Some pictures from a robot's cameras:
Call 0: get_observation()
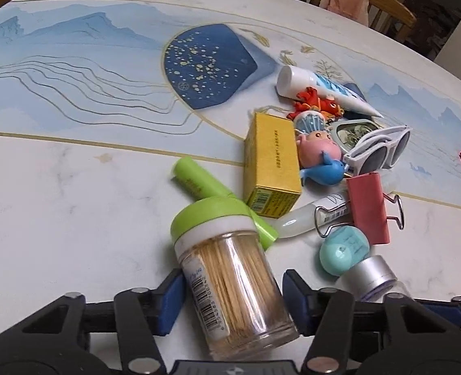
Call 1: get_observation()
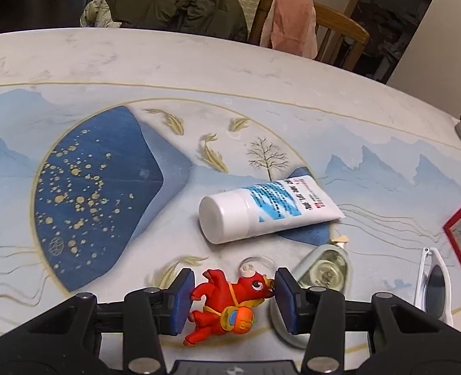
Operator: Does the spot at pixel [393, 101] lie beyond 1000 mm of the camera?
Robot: No.
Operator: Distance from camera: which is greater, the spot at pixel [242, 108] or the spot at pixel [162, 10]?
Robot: The spot at pixel [162, 10].
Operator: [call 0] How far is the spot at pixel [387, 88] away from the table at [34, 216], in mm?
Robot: 459 mm.
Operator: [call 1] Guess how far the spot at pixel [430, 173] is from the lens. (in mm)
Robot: 379 mm.
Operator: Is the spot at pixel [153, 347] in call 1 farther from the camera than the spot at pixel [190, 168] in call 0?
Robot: No.
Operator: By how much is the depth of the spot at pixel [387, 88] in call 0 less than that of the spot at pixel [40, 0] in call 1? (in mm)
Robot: 2089 mm.
